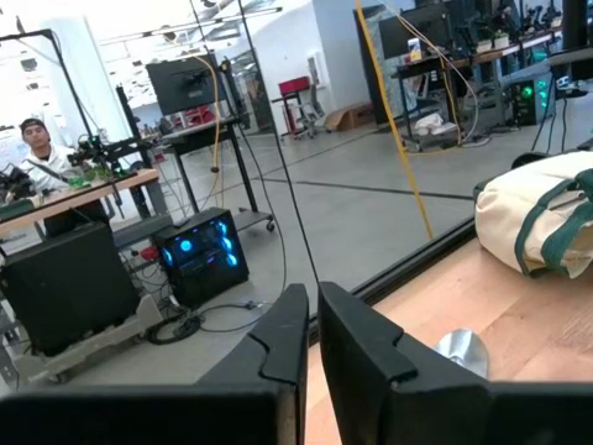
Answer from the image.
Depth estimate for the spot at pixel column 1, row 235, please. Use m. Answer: Roughly 1.984 metres
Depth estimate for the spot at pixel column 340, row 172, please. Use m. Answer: Roughly 4.402 metres
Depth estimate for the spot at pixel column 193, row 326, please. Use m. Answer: Roughly 2.167 metres
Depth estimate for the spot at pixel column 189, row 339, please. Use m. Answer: Roughly 2.075 metres
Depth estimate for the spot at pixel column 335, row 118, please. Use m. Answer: Roughly 6.258 metres
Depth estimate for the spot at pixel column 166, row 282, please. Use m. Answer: Roughly 2.503 metres
